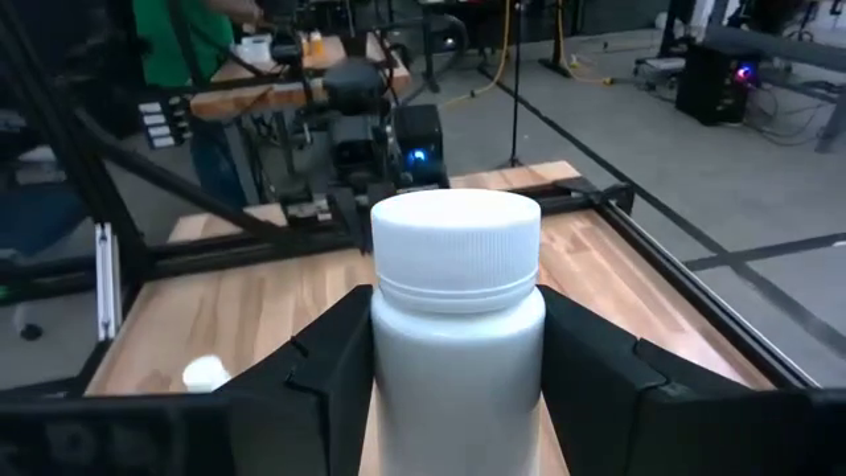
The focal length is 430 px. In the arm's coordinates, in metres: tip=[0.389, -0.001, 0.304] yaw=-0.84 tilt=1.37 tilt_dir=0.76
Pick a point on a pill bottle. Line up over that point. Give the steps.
Pill bottle: pixel (456, 311)
Where the gripper would land: (462, 307)
Offset right in the image ≈ -0.001 m
Offset up in the image ≈ -0.023 m
Image right, in the arm's axes = (cos(yaw), sin(yaw)) = (cos(-0.84), sin(-0.84)) = (0.667, -0.745)
Image up, in the arm's axes = (-sin(yaw), cos(yaw)) = (0.745, 0.667)
Move = offset right × image right + offset up × image up = -0.001 × (0.667, -0.745) + (-0.023) × (0.745, 0.667) = (-0.018, -0.015) m
Target = tip + move = (0.389, -0.001) + (-0.018, -0.015) = (0.371, -0.016) m
Distance to move = √((-0.018)² + (-0.015)²) = 0.023 m
Lined up already (within 0.02 m)? 0.023 ≥ 0.02, so no
